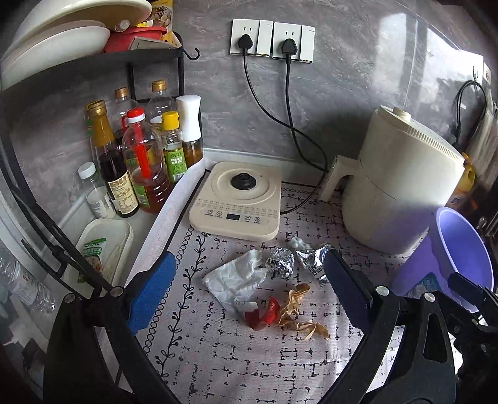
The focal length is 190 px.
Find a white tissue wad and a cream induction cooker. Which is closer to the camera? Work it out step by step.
White tissue wad: at (232, 282), depth ~ 27.2 cm
Cream induction cooker: at (237, 202), depth ~ 38.2 cm
Depths: 27.2 < 38.2
Answer: white tissue wad
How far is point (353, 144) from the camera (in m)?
0.421
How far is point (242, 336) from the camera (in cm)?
21.7
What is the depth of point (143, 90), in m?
0.390
